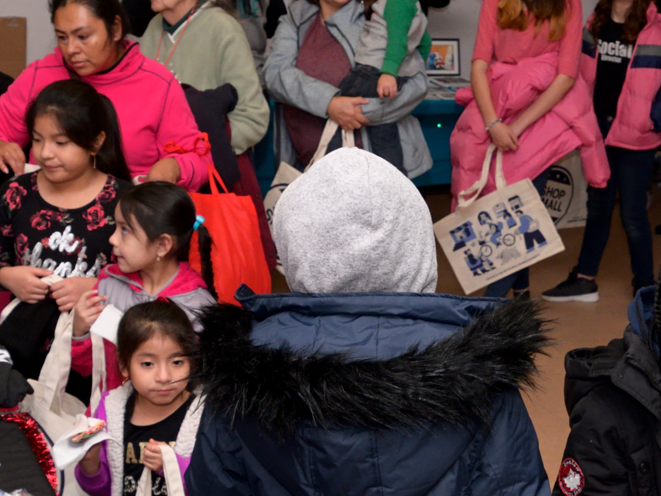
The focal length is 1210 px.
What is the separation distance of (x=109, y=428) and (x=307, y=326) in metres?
1.01

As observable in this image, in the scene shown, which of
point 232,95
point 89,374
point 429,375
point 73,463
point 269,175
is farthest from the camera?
point 269,175

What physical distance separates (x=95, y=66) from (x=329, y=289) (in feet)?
6.46

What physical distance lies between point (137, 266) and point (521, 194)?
7.57 feet

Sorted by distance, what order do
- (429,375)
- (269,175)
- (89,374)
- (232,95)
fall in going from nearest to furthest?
(429,375) < (89,374) < (232,95) < (269,175)

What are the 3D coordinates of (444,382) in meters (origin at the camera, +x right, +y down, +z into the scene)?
(0.16, 0.18, 1.66)

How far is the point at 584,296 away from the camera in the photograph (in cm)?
554

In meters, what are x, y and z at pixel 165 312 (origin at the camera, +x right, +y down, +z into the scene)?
(-0.36, 0.14, 2.63)

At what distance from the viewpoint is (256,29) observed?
16.8 feet

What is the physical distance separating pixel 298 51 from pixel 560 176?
2.29 m

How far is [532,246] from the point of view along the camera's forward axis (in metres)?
4.93

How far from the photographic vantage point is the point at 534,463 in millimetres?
1783

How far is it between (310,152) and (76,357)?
210 centimetres

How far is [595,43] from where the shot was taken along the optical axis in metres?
5.53

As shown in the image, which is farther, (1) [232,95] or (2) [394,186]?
(1) [232,95]

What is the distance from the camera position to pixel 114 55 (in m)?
3.61

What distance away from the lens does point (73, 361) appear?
3.10m

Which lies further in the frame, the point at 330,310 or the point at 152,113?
the point at 152,113

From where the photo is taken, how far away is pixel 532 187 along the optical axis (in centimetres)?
493

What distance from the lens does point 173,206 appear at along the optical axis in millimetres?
3009

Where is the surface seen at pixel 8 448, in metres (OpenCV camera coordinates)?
(-0.65, 0.41, 2.48)

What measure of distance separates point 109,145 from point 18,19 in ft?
10.8

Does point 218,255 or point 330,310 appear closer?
point 330,310
